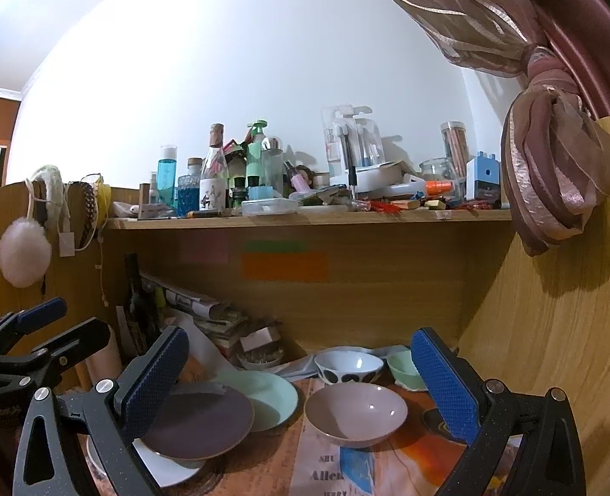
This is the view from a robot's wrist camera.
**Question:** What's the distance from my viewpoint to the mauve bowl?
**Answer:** 380 millimetres

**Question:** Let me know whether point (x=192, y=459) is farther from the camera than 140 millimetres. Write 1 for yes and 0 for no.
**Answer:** 1

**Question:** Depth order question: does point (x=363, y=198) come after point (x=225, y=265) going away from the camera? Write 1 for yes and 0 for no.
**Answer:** 0

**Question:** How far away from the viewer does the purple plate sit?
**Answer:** 315 millimetres

